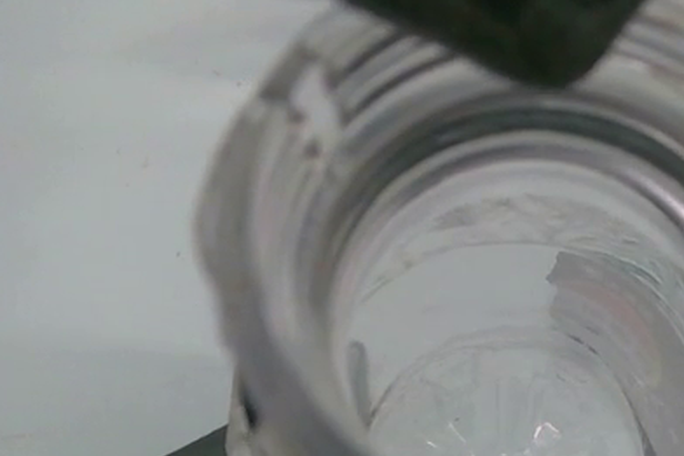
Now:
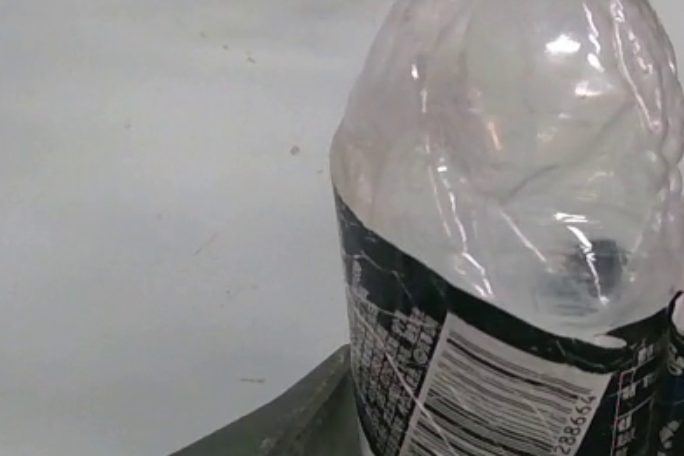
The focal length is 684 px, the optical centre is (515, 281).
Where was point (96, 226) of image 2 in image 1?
[115, 264]
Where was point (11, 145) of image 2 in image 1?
[31, 187]
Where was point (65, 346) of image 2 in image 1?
[87, 385]
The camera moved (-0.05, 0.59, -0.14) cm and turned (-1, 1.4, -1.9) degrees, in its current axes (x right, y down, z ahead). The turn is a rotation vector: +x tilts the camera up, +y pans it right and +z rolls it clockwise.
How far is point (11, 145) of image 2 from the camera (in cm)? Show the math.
Match in image 1: (31, 187)
Lens distortion: too large to triangulate
Estimated depth ≈ 32.4 cm
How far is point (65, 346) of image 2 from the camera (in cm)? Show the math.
Match in image 1: (87, 385)
Lens distortion: small
Without the rotation = (87, 385) rotated by (1, -1.4, 1.9) degrees = (61, 360)
Shift in y = 360 - 346 = 14 px
Pixels from centre = 360 - 281 = 79 px
Depth = (focal length * move down - pixels from centre * move ahead) / shift = (684 * 0.59 - 79 * (-0.14)) / 14 = (403.56 - (-11.06)) / 14 = 414.62 / 14 = 29.6 cm
